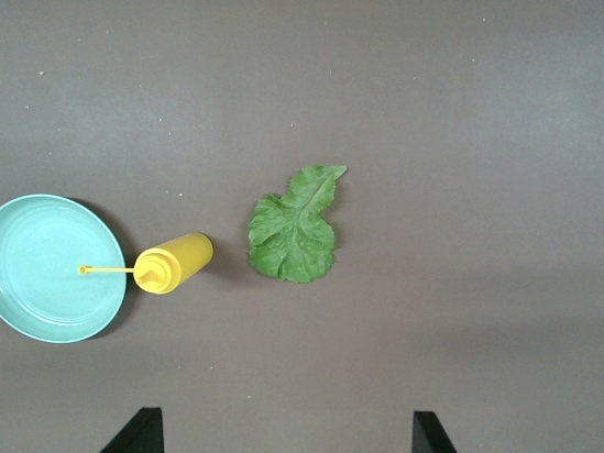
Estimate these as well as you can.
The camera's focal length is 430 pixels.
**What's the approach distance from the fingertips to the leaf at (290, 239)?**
39.5 cm.

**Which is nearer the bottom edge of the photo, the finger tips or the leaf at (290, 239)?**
The finger tips.

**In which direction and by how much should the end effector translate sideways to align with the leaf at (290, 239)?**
Left 2.2 cm.

